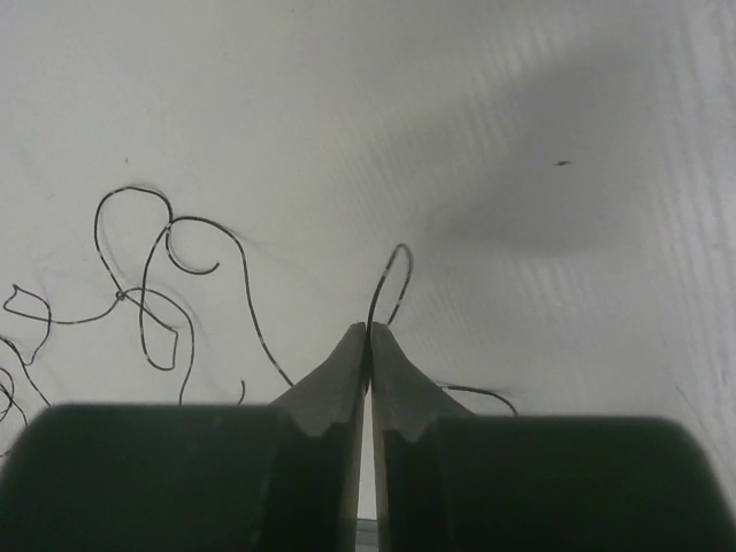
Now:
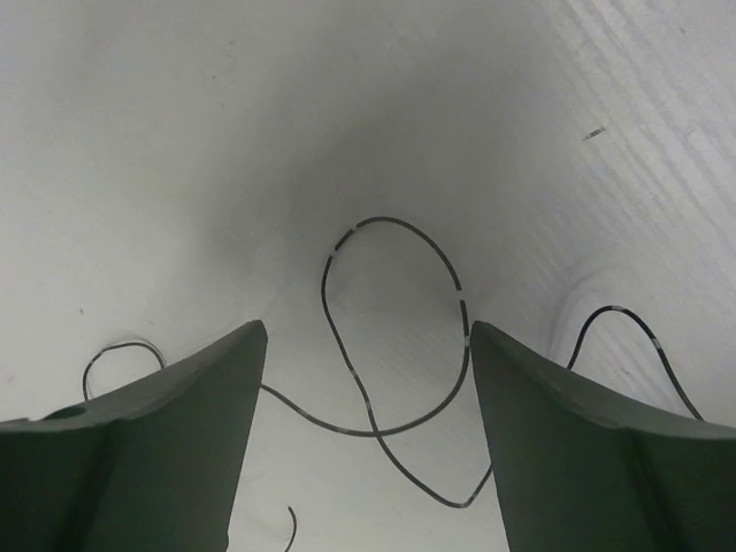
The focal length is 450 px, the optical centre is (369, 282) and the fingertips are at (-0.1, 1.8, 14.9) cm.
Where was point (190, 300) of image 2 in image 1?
[208, 175]
